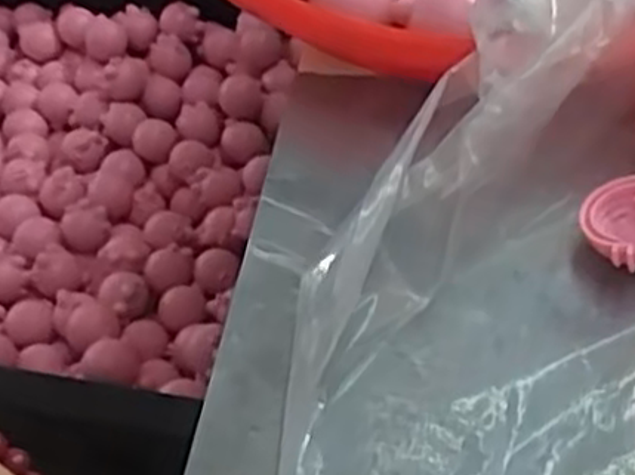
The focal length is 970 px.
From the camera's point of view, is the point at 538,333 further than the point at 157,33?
No

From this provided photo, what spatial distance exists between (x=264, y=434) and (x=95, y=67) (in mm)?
509

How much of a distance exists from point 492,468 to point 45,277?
42.4 cm

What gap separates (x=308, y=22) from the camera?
1.022 feet

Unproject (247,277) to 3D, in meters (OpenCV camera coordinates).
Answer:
(-0.019, 0.011, 0.277)

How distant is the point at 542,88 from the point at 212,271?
365 millimetres

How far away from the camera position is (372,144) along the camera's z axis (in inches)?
12.16

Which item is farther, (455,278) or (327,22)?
(327,22)

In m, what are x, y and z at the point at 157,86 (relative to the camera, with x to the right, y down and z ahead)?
(-0.110, -0.105, 0.697)

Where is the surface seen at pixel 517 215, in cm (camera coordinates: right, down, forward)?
(5.8, -0.6, 27.7)

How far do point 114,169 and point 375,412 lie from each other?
447mm

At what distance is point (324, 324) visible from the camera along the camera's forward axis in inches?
9.62

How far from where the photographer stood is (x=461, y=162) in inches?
9.57

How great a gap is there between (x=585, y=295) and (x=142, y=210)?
1.411ft

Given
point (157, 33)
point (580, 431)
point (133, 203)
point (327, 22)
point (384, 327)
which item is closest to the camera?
point (580, 431)

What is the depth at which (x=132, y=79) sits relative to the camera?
0.69m

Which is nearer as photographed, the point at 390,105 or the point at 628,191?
the point at 628,191

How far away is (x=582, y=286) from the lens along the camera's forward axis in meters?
0.26

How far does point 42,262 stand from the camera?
0.60 metres

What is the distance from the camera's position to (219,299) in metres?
0.57

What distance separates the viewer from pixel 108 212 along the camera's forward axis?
63.7cm

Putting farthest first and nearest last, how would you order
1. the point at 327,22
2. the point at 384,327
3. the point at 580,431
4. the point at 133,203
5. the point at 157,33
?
the point at 157,33 → the point at 133,203 → the point at 327,22 → the point at 384,327 → the point at 580,431

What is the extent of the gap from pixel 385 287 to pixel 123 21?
51.1 centimetres
